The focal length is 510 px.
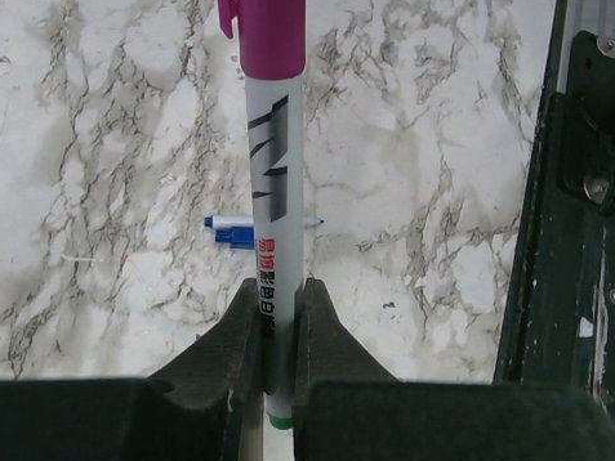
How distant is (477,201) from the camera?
16.62 inches

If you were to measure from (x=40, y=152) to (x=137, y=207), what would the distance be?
0.248ft

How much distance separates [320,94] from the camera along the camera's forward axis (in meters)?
0.418

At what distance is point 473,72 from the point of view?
1.549 feet

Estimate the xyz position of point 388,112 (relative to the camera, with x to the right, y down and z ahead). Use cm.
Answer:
(6.9, -10.1, 43.0)

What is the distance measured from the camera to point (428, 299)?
38.0 cm

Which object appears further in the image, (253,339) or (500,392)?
(253,339)

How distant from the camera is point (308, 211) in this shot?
0.379 metres

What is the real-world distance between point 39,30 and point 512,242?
40.6 cm

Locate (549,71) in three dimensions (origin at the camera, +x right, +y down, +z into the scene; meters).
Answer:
(0.243, -0.159, 0.499)

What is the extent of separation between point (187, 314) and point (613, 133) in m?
0.411

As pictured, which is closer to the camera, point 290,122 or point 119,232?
point 290,122

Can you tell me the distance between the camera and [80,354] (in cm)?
30.8

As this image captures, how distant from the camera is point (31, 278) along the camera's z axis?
315 millimetres

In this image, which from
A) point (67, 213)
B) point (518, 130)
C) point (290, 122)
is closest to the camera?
point (290, 122)

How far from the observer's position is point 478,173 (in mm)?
433

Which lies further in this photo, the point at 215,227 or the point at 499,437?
the point at 215,227

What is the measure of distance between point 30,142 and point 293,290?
306 mm

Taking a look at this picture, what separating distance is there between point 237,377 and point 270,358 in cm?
2.9

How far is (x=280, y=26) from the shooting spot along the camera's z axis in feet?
0.257

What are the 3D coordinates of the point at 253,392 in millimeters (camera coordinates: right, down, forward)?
(-9, 26, 81)

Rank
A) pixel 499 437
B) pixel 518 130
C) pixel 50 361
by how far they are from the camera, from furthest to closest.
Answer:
pixel 518 130 > pixel 50 361 > pixel 499 437
